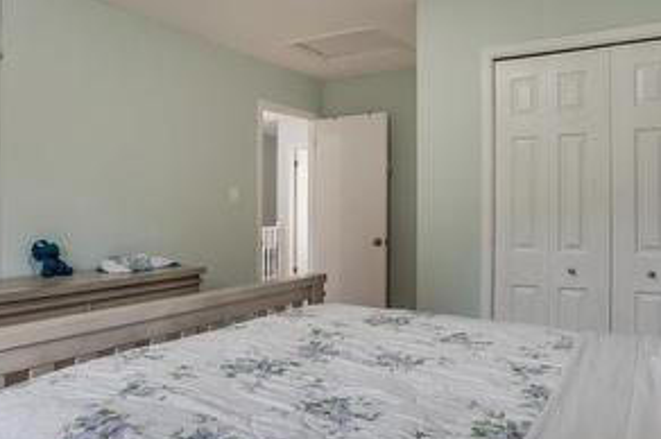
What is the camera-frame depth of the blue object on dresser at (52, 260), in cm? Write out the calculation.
Opposite edges: (34, 242), (72, 274)
Physical span parallel to the image plane ~ 25.6 cm
Apparent span = sqrt((72 - 34)**2 + (274 - 242)**2) = 50 px
Focal length ~ 550 px
Distance from the camera = focal length * physical span / apparent span = 550 * 25.6 / 50 = 281.6 cm
